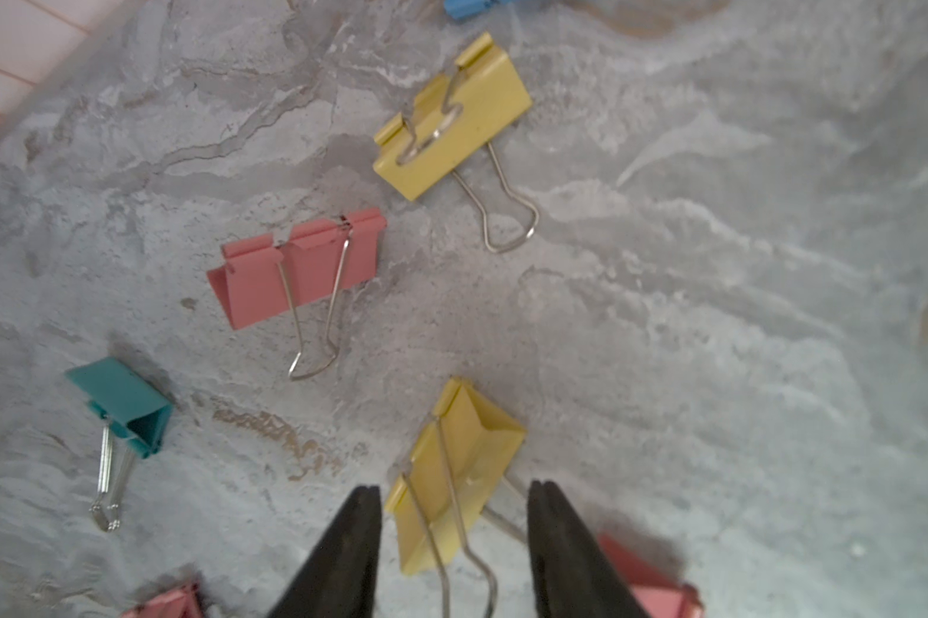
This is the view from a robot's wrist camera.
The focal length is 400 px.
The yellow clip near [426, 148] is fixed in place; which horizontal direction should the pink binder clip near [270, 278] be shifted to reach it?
Right
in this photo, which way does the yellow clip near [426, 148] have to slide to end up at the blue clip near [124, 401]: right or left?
Left
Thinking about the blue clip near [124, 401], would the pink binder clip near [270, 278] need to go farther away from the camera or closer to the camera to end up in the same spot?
Farther
